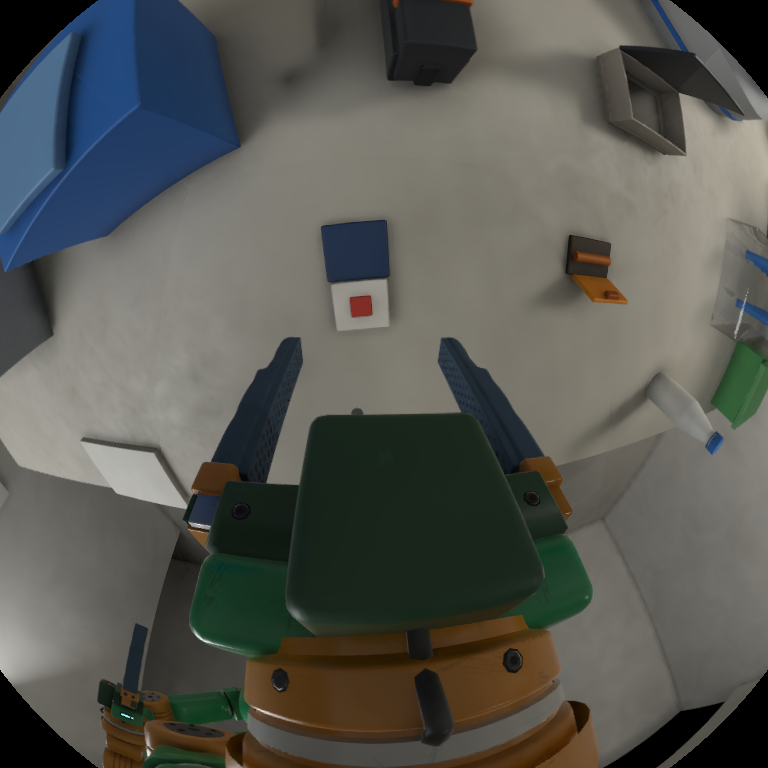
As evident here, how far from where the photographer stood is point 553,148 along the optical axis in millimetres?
164

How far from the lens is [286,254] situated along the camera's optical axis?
0.211m

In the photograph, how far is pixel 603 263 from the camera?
214 millimetres

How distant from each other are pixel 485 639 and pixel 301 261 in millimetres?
246

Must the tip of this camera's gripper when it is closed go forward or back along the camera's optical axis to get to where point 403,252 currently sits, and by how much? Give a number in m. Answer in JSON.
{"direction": "forward", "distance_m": 0.051}

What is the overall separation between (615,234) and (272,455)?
35.8 cm

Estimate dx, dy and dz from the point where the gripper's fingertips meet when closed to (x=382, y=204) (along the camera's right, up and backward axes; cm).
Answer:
(0.6, 12.0, -2.8)

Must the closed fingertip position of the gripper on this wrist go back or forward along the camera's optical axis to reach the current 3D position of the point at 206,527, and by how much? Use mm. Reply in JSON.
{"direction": "back", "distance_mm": 110}

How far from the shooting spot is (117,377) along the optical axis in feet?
0.823

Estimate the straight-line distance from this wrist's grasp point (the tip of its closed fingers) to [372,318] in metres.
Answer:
0.080

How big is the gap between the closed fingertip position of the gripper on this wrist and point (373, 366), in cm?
10.7

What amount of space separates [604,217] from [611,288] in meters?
0.076

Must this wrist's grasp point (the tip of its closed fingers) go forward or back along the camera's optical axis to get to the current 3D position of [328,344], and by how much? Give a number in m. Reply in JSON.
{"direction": "forward", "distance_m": 0.091}

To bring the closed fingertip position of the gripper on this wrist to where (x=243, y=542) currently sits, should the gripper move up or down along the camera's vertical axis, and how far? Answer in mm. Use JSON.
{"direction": "down", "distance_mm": 52}

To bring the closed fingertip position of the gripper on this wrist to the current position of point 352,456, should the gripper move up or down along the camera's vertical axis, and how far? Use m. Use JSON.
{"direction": "down", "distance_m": 0.031}

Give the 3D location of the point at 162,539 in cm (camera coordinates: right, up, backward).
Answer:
(-174.8, -122.7, -156.7)

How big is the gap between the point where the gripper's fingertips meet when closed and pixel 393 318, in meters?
0.092

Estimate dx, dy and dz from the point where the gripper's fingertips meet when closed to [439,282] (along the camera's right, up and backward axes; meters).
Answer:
(0.055, 0.067, -0.067)

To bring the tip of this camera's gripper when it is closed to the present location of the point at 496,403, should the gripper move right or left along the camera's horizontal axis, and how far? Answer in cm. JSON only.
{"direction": "right", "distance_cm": 5.3}

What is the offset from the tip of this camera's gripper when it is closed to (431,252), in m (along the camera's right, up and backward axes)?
(0.047, 0.088, -0.052)
